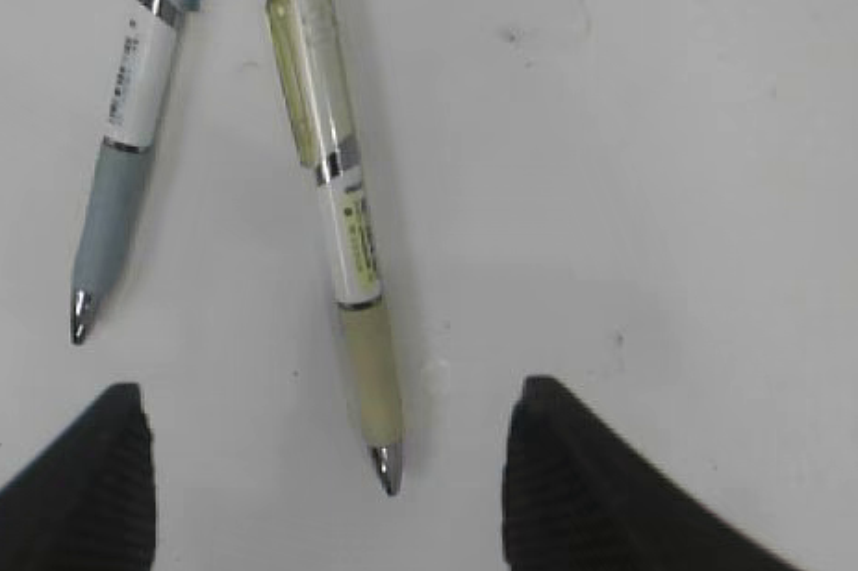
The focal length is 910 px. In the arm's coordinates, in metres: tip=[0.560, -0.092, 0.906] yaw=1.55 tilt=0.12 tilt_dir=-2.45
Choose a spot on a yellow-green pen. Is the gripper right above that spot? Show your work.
Yellow-green pen: at (334, 199)
Spot straight below the gripper: (352, 174)
Offset right in the picture ≈ -0.004 m
Offset up in the picture ≈ -0.006 m
Picture right, in the arm's axes = (cos(yaw), sin(yaw)) = (cos(1.55), sin(1.55)) = (0.021, 1.000)
Picture up, in the arm's axes = (-sin(yaw), cos(yaw)) = (-1.000, 0.021)
Move = offset right × picture right + offset up × picture up = -0.004 × (0.021, 1.000) + (-0.006) × (-1.000, 0.021) = (0.006, -0.004) m
Target = tip + move = (0.560, -0.092) + (0.006, -0.004) = (0.566, -0.096) m
Length of the move = √(0.006² + (-0.004)²) = 0.007 m
Lined up (within 0.02 m)? 0.007 < 0.02, so yes
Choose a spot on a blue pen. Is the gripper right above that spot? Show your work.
Blue pen: at (149, 65)
Spot straight below the gripper: (352, 174)
Offset right in the picture ≈ -0.049 m
Offset up in the picture ≈ 0.025 m
Picture right, in the arm's axes = (cos(yaw), sin(yaw)) = (cos(1.55), sin(1.55)) = (0.021, 1.000)
Picture up, in the arm's axes = (-sin(yaw), cos(yaw)) = (-1.000, 0.021)
Move = offset right × picture right + offset up × picture up = -0.049 × (0.021, 1.000) + 0.025 × (-1.000, 0.021) = (-0.026, -0.048) m
Target = tip + move = (0.560, -0.092) + (-0.026, -0.048) = (0.534, -0.140) m
Length of the move = √((-0.026)² + (-0.048)²) = 0.055 m
Lined up (within 0.02 m)? 0.055 ≥ 0.02, so no
